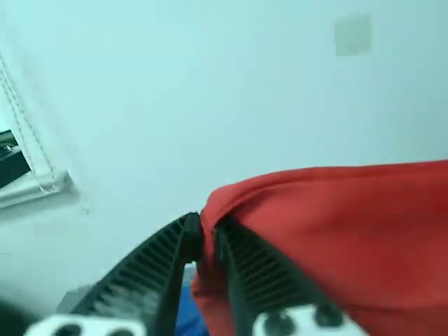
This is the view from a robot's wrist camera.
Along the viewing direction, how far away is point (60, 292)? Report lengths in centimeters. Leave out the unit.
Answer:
69.3
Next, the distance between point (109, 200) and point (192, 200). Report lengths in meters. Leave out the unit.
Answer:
0.160
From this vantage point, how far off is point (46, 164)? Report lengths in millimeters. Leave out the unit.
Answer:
578
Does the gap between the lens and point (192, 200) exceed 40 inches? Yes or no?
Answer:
No.
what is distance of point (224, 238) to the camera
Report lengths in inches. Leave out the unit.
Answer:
4.6
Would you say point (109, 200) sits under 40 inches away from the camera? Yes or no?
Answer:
Yes.
